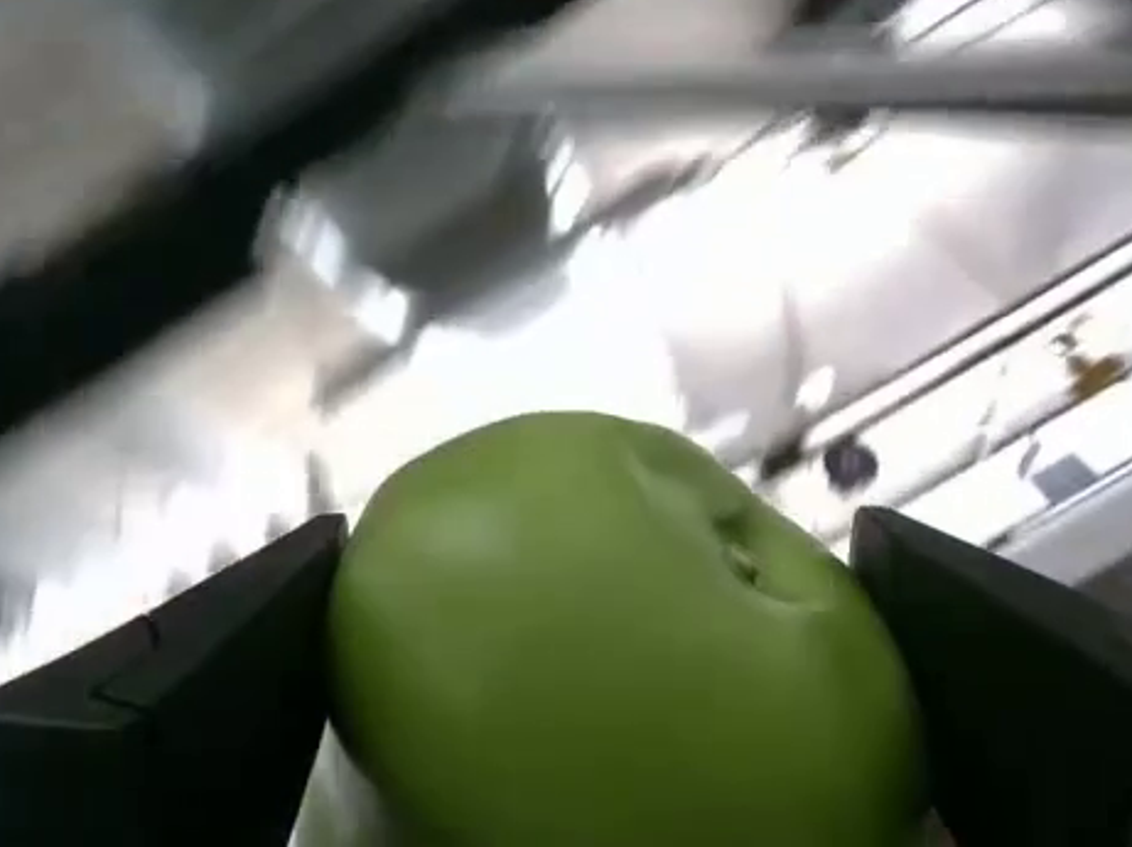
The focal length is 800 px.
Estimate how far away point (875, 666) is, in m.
0.082
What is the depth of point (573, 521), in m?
0.080
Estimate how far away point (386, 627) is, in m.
0.080
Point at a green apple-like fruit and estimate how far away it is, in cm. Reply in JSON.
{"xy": [622, 683], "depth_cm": 7.4}
